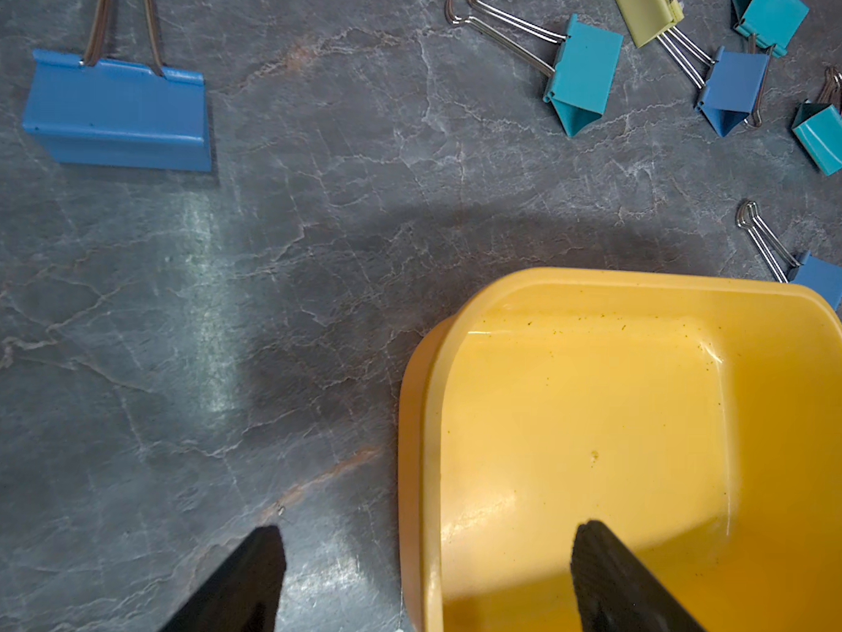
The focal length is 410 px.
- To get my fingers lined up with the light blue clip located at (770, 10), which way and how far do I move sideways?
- 24.6 cm to the right, more or less.
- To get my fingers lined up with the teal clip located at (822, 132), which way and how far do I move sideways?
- 30.0 cm to the right, more or less.
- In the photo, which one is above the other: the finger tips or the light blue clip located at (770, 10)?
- In the photo, the light blue clip located at (770, 10) is above the finger tips.
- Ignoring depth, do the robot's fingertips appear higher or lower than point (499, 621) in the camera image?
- The robot's fingertips are higher in the camera image.
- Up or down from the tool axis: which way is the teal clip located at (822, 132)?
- It's up.
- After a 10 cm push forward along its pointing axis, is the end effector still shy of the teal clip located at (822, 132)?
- yes
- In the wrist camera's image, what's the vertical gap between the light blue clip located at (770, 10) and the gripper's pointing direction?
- Target offset 13.4 cm up.
